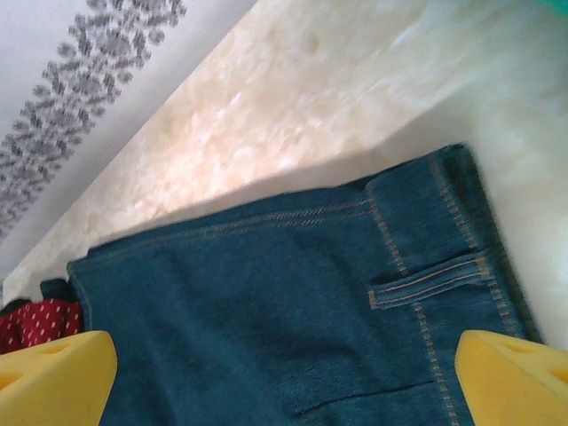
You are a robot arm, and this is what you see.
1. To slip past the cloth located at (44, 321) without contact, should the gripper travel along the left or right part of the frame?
Right
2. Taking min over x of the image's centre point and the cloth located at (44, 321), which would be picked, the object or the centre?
The object
